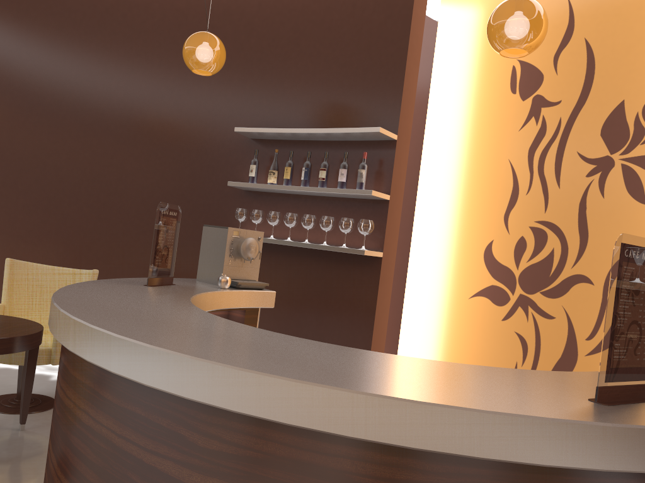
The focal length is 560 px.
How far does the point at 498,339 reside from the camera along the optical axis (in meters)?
4.20

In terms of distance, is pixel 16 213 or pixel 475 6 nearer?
pixel 475 6

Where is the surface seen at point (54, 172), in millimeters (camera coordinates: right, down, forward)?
(-2511, -646, 5233)

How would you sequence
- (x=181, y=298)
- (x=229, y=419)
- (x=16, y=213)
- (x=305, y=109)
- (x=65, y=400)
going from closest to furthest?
(x=229, y=419), (x=65, y=400), (x=181, y=298), (x=305, y=109), (x=16, y=213)

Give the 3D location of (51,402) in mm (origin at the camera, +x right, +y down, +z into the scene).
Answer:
(-1994, 1188, 4108)

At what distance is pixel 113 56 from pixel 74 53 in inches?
15.5

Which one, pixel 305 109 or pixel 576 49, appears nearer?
pixel 576 49

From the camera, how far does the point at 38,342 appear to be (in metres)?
3.36

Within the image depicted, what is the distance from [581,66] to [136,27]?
3.81 meters

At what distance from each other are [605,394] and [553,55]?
342cm

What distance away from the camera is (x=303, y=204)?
4510 mm

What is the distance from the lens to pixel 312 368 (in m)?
1.32

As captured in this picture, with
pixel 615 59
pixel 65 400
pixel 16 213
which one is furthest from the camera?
pixel 16 213

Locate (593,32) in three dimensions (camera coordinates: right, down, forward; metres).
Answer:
(1.90, -1.47, 3.91)

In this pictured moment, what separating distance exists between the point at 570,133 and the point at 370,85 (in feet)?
4.87

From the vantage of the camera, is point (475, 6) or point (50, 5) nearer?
point (475, 6)

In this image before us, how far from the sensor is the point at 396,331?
18.3ft

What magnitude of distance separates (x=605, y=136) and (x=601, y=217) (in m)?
0.55

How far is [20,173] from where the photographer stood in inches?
207

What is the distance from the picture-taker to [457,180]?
181 inches

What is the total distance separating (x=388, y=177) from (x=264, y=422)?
3.04 meters

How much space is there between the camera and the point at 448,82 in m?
4.77

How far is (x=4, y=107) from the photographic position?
529 centimetres
